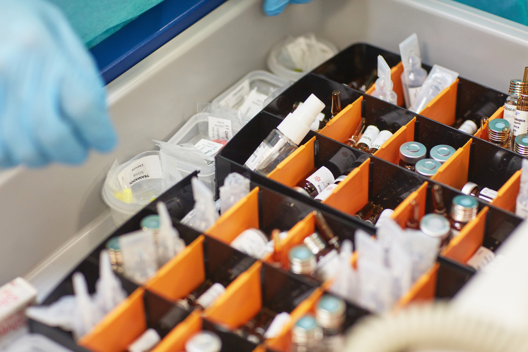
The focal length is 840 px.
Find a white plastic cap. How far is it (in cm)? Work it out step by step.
Position in the image: (301, 119)
Edges: (286, 136), (318, 99)
Span in pixels = √((318 − 286)² + (136 − 99)²) = 49 px
True span ≈ 3.8 cm
Distance = focal length × true span / span in pixels = 840 × 3.8 / 49 = 65.1 cm
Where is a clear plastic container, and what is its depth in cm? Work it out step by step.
Position in the image: (137, 185)
Edges: (108, 205), (174, 158)
Span in pixels = √((174 − 108)² + (205 − 158)²) = 81 px
True span ≈ 6.5 cm
Distance = focal length × true span / span in pixels = 840 × 6.5 / 81 = 67.4 cm
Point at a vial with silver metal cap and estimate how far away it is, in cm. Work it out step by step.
Position in the image: (462, 212)
Edges: (453, 235), (469, 196)
Span in pixels = √((469 − 453)² + (235 − 196)²) = 42 px
True span ≈ 3.0 cm
Distance = focal length × true span / span in pixels = 840 × 3.0 / 42 = 60.0 cm
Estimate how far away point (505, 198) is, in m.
0.616
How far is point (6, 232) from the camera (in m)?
0.625
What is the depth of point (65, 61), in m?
0.545
